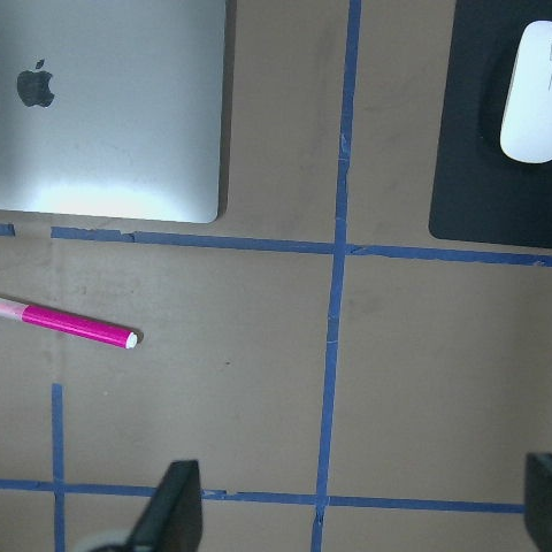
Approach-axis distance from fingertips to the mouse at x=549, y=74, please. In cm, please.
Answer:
28
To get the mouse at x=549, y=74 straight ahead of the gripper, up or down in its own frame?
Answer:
up
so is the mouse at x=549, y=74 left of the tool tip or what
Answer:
No.
